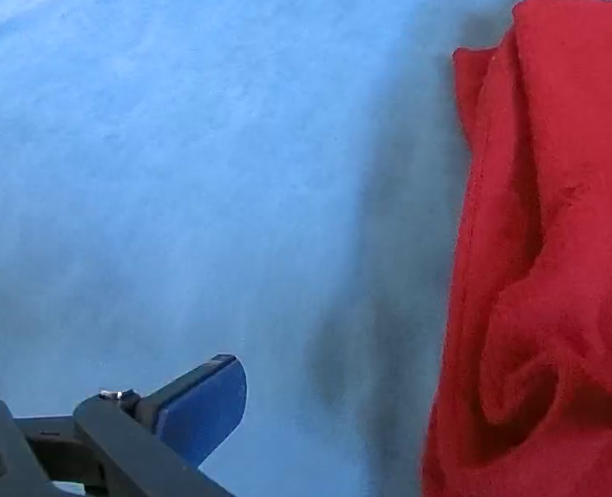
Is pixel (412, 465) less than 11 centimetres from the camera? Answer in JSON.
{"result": false}

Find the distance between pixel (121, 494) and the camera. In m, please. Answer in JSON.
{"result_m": 0.082}

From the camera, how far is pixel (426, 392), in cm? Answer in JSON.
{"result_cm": 19.3}

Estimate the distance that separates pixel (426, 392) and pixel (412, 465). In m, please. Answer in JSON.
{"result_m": 0.025}

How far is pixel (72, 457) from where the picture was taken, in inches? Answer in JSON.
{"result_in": 3.7}

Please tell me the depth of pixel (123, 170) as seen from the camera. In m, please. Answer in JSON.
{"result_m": 0.250}

